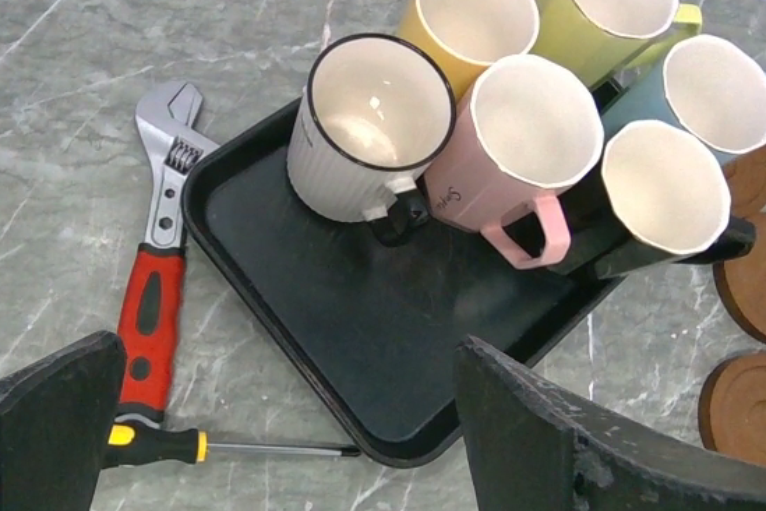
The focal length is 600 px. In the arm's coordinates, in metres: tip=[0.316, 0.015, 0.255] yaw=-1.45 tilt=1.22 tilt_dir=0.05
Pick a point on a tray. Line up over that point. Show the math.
Tray: pixel (366, 307)
Spot straight below the gripper: (227, 423)
Offset right in the image: about 0.089 m
Offset up in the image: about 0.079 m
Image right, in the arm's axes = (cos(yaw), sin(yaw)) = (cos(-1.45), sin(-1.45)) = (0.121, -0.993)
Image up, in the arm's axes = (-sin(yaw), cos(yaw)) = (0.993, 0.121)
Move = offset right * image right + offset up * image up = 0.089 * (0.121, -0.993) + 0.079 * (0.993, 0.121) = (0.089, -0.079) m
Goal = tip + move = (0.316, 0.015) + (0.089, -0.079) = (0.405, -0.064) m
Length of the move = sqrt(0.089^2 + (-0.079)^2) = 0.119 m
Lined up to begin with (within 0.02 m)? 0.119 >= 0.02, so no
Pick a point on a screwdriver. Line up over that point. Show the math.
Screwdriver: pixel (144, 444)
Spot straight below the gripper: (227, 423)
Offset right in the image: about -0.047 m
Offset up in the image: about -0.015 m
Image right, in the arm's axes = (cos(yaw), sin(yaw)) = (cos(-1.45), sin(-1.45)) = (0.121, -0.993)
Image up, in the arm's axes = (-sin(yaw), cos(yaw)) = (0.993, 0.121)
Move = offset right * image right + offset up * image up = -0.047 * (0.121, -0.993) + (-0.015) * (0.993, 0.121) = (-0.021, 0.045) m
Goal = tip + move = (0.316, 0.015) + (-0.021, 0.045) = (0.295, 0.060) m
Length of the move = sqrt((-0.021)^2 + 0.045^2) = 0.050 m
Lined up to begin with (within 0.02 m)? 0.050 >= 0.02, so no
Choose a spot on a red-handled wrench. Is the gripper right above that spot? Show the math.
Red-handled wrench: pixel (177, 144)
Spot straight below the gripper: (227, 423)
Offset right in the image: about -0.045 m
Offset up in the image: about 0.180 m
Image right, in the arm's axes = (cos(yaw), sin(yaw)) = (cos(-1.45), sin(-1.45)) = (0.121, -0.993)
Image up, in the arm's axes = (-sin(yaw), cos(yaw)) = (0.993, 0.121)
Move = offset right * image right + offset up * image up = -0.045 * (0.121, -0.993) + 0.180 * (0.993, 0.121) = (0.173, 0.066) m
Goal = tip + move = (0.316, 0.015) + (0.173, 0.066) = (0.489, 0.081) m
Length of the move = sqrt(0.173^2 + 0.066^2) = 0.185 m
Lined up (within 0.02 m)? 0.185 >= 0.02, so no
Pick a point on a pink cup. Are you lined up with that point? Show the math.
Pink cup: pixel (522, 150)
Spot straight below the gripper: (227, 423)
Offset right in the image: about 0.157 m
Offset up in the image: about 0.152 m
Image right, in the arm's axes = (cos(yaw), sin(yaw)) = (cos(-1.45), sin(-1.45)) = (0.121, -0.993)
Image up, in the arm's axes = (-sin(yaw), cos(yaw)) = (0.993, 0.121)
Move = offset right * image right + offset up * image up = 0.157 * (0.121, -0.993) + 0.152 * (0.993, 0.121) = (0.170, -0.138) m
Goal = tip + move = (0.316, 0.015) + (0.170, -0.138) = (0.486, -0.123) m
Length of the move = sqrt(0.170^2 + (-0.138)^2) = 0.219 m
Lined up (within 0.02 m)? 0.219 >= 0.02, so no
